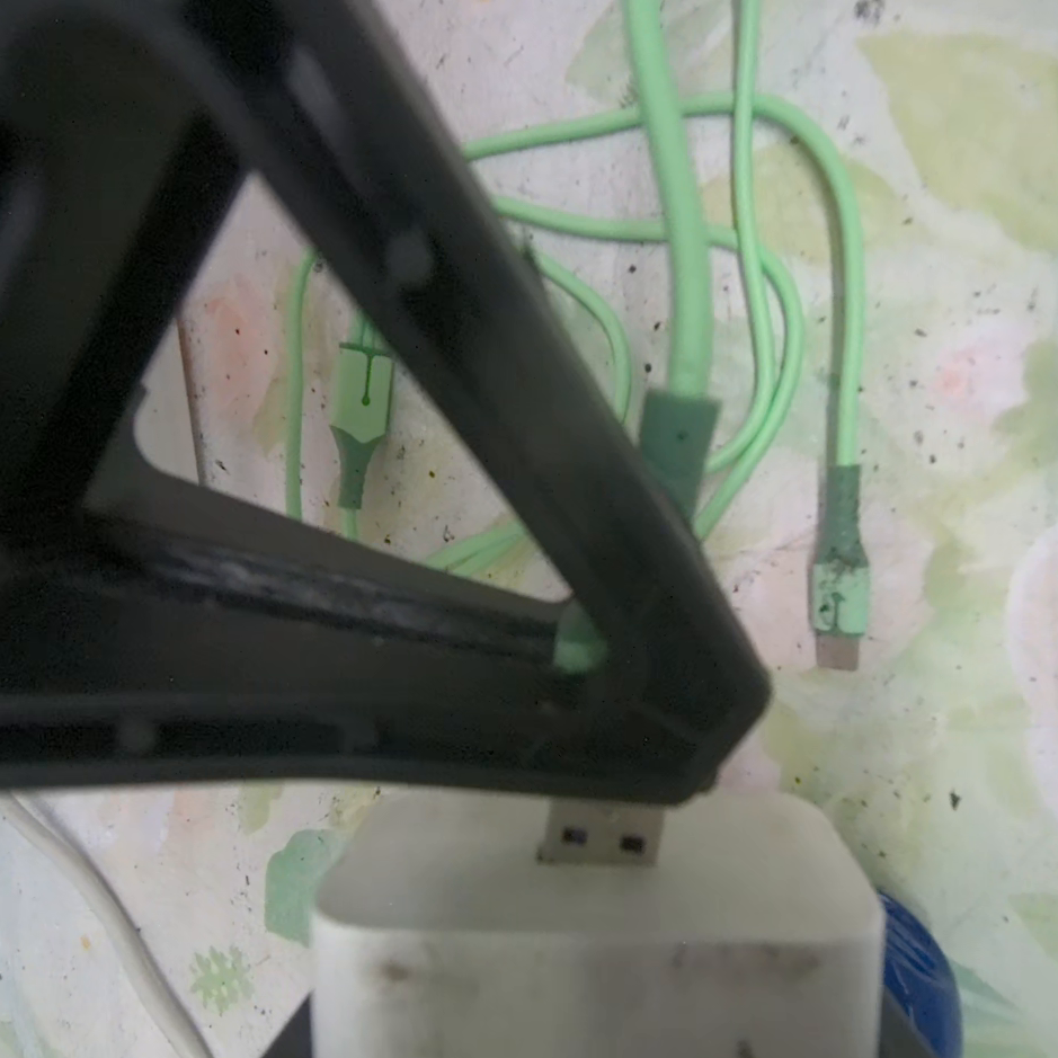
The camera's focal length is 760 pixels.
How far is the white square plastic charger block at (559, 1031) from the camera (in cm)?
6.8
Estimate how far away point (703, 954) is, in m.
0.07
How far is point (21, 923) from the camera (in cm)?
33.0
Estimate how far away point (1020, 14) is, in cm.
13.5
